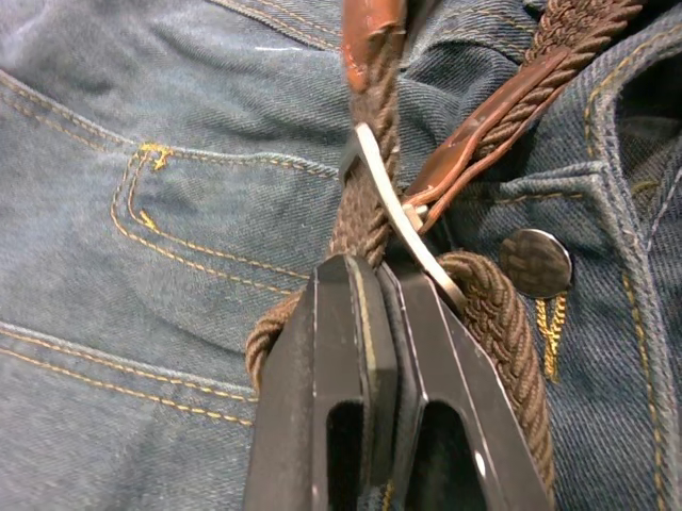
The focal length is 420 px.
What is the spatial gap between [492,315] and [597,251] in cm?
2.5

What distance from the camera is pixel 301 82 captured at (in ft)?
0.514

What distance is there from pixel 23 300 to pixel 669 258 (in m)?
0.187

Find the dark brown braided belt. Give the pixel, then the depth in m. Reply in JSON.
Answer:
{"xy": [491, 310], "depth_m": 0.081}

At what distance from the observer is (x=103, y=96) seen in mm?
185

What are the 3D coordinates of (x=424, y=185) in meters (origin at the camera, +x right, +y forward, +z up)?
(0.019, 0.092, 0.015)

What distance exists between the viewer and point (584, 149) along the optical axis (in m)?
0.083

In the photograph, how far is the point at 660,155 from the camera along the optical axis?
0.093 m

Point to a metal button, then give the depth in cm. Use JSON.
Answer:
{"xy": [537, 262], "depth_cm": 8.8}

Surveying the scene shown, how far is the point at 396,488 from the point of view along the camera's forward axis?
0.215ft

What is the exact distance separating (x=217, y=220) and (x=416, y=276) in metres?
0.081

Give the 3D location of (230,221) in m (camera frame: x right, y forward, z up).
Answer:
(-0.035, 0.134, 0.010)

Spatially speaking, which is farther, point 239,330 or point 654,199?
point 239,330

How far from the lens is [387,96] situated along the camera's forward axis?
0.257ft

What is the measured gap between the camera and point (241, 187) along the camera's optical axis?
0.457 feet

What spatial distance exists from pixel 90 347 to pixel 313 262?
0.076 m

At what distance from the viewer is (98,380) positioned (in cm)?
12.4

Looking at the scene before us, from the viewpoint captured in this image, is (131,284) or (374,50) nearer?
(374,50)

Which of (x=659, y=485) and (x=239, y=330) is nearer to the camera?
(x=659, y=485)
